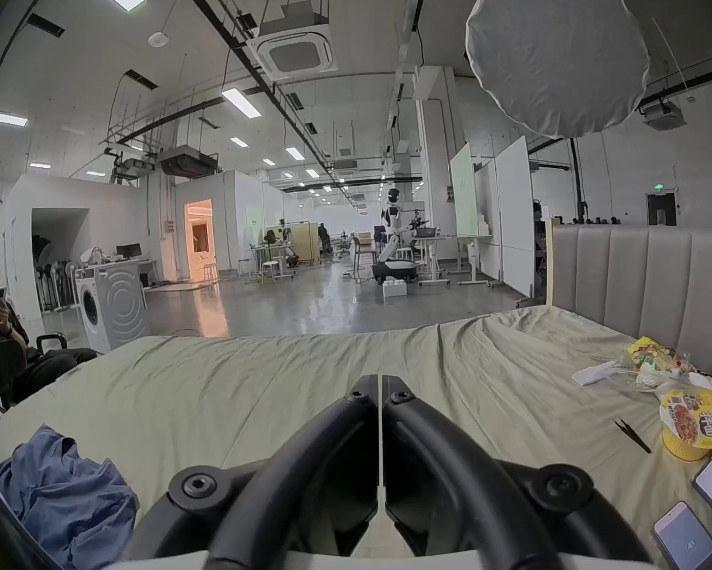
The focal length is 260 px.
Estimate the distance between the camera and the spot at (364, 343). I need it in metres. A rough figure will do. Answer: 0.9 metres
Compare the depth of the spot at (285, 389) and the spot at (448, 262); which is closer to the camera? Answer: The spot at (285, 389)
Compare the spot at (454, 176) with the spot at (382, 135): which one is closer to the camera? Answer: The spot at (454, 176)
Looking at this photo, what's the depth of the spot at (385, 340)? I need it in metres. A rough figure will do. Answer: 0.9 metres
Is the spot at (197, 127) less than 12 metres away from where the picture was taken? Answer: Yes
